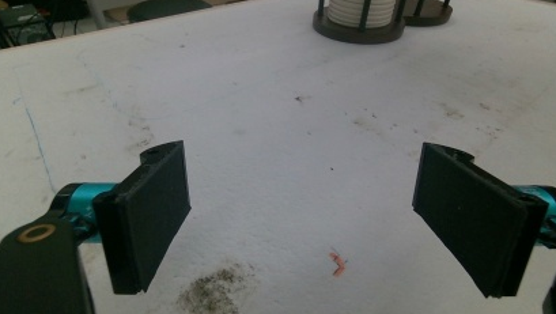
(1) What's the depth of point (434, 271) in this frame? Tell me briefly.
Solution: Measured from the camera, point (434, 271) is 0.131 m away.
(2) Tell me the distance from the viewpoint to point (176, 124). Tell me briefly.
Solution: Point (176, 124) is at a depth of 0.209 m.
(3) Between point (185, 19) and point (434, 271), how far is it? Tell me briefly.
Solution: Measured in 3D, the distance from point (434, 271) to point (185, 19) is 0.383 m.
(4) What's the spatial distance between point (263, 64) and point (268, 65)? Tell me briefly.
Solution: Between point (263, 64) and point (268, 65), the distance is 0.006 m.
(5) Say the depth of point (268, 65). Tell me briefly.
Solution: Measured from the camera, point (268, 65) is 0.281 m away.
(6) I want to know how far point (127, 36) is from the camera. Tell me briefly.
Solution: Point (127, 36) appears at a camera distance of 0.334 m.
